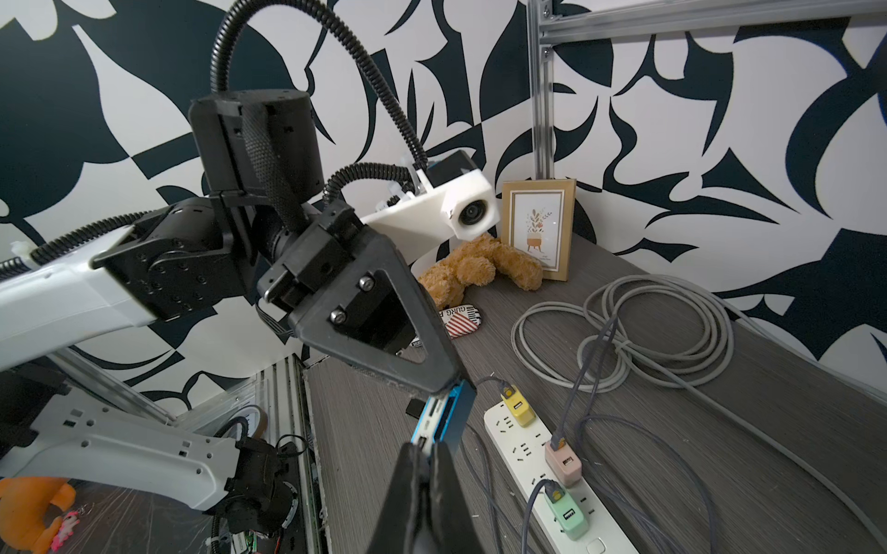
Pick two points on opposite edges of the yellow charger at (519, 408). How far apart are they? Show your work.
Real size ≈ 5.9 cm
Endpoints: (505, 386), (529, 423)
Apparent size = √((529 − 505)² + (423 − 386)²) = 44 px
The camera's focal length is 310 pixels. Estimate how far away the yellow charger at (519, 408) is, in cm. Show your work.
Distance = focal length × real size ÷ apparent size = 310 × 5.9 ÷ 44 = 41.6 cm
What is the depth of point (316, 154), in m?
0.210
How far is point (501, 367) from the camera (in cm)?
55.9
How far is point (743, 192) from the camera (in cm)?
44.3
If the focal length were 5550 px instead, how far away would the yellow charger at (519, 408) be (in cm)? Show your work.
Distance = focal length × real size ÷ apparent size = 5550 × 5.9 ÷ 44 = 744.2 cm
